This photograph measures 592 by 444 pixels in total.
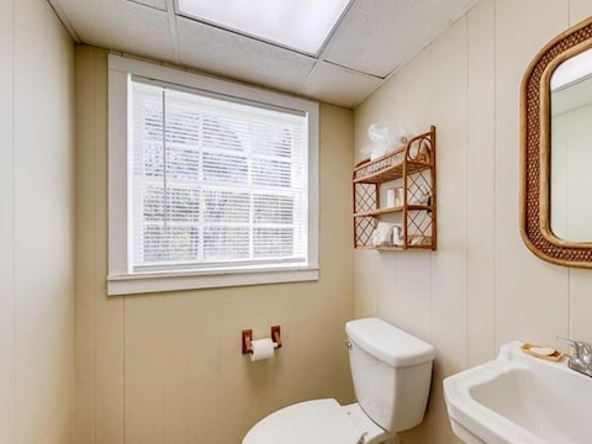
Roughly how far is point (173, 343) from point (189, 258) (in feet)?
1.37

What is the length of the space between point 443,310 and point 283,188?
1.07 m

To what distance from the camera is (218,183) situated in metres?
1.60

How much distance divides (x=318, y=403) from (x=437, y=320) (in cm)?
68

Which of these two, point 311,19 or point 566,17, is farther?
point 311,19

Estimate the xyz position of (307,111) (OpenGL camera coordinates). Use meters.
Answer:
(0.09, 0.65, -1.77)

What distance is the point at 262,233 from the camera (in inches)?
66.3

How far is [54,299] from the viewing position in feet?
3.81

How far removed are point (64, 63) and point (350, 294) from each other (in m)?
1.76

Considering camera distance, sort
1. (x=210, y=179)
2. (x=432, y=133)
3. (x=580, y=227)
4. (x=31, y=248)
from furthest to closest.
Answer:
(x=210, y=179)
(x=432, y=133)
(x=31, y=248)
(x=580, y=227)

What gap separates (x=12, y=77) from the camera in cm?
94

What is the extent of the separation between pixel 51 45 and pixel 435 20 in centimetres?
144

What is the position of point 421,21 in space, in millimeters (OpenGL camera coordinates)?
(500, 784, -1135)

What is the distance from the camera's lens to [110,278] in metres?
1.38

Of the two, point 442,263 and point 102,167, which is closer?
point 442,263

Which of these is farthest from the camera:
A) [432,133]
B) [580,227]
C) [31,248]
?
[432,133]

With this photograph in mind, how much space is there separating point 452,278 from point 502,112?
24.4 inches

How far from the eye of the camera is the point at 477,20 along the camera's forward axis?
1.04 metres

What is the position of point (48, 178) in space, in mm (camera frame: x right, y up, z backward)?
(-862, 150, -1130)

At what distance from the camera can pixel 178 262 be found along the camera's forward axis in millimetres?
1509

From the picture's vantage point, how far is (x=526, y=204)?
2.73 feet

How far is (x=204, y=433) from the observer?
1.49 metres

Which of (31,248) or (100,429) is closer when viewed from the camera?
(31,248)
